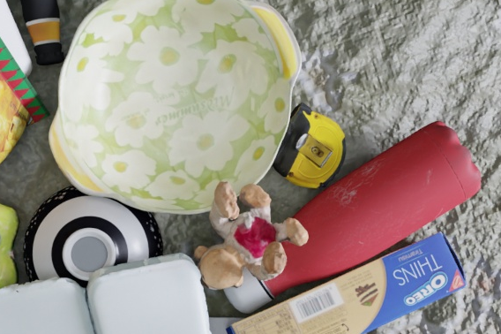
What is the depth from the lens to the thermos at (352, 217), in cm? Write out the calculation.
Opposite edges: (227, 298), (467, 149)
Real size across the view ≈ 24.6 cm
Apparent size = √((467 − 227)² + (298 − 149)²) = 282 px
Focal length ≈ 810 px
Depth = focal length × real size / apparent size = 810 × 24.6 / 282 = 70.7 cm
